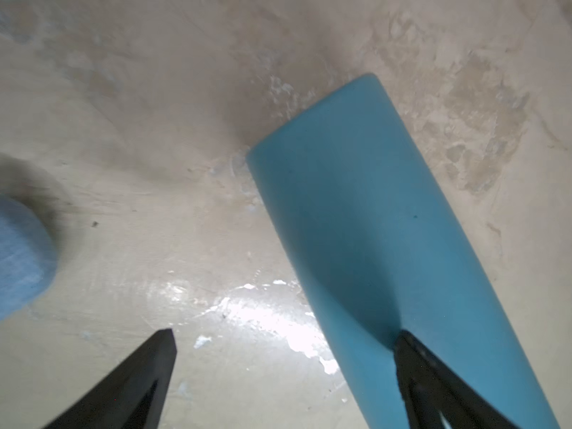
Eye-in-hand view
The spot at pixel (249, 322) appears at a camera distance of 18cm.
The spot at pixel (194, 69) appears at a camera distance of 14cm.
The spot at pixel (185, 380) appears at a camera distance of 18cm.
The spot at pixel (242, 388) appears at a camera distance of 19cm.
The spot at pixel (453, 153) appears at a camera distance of 17cm.
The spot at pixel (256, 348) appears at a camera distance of 18cm.
